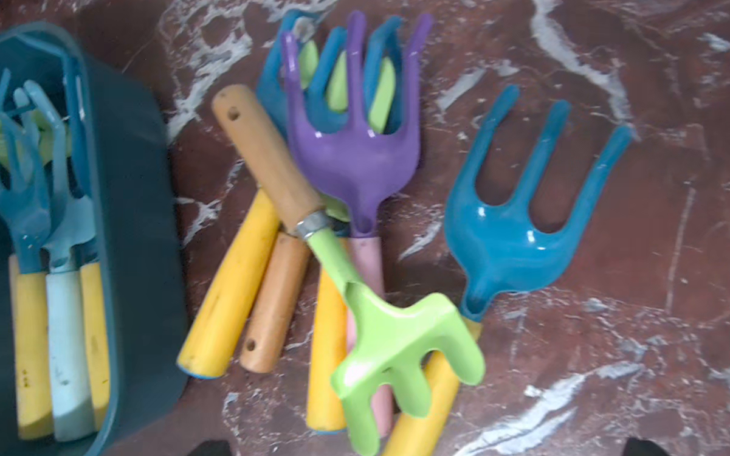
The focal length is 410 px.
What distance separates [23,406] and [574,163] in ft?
1.22

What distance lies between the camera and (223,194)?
29.8 cm

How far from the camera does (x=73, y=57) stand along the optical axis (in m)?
0.26

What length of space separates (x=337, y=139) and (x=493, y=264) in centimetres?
10.6

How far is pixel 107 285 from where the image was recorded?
23.6 cm

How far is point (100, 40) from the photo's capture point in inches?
13.80

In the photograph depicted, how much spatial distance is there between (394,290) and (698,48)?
0.675 feet

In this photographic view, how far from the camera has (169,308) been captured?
0.27 m

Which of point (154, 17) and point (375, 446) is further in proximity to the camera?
point (154, 17)

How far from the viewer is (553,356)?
0.689 feet

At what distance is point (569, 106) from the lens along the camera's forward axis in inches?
8.42

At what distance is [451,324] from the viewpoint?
0.666 feet

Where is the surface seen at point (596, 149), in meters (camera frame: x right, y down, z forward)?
(0.127, -0.040, 0.208)

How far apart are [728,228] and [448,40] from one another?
0.18 metres

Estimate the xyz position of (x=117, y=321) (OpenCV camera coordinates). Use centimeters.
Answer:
(-12.6, 4.5, 23.5)

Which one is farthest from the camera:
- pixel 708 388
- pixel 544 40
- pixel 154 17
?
pixel 154 17

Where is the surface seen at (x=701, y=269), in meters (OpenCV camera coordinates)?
(0.170, 0.019, 0.185)

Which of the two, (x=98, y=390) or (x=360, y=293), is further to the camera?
(x=98, y=390)

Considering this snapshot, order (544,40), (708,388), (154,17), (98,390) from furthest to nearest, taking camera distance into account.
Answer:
(154,17) > (98,390) > (544,40) > (708,388)

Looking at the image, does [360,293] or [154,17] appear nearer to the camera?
[360,293]

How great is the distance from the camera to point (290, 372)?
27.1cm

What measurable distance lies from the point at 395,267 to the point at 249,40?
179mm

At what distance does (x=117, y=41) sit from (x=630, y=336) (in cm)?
40.1
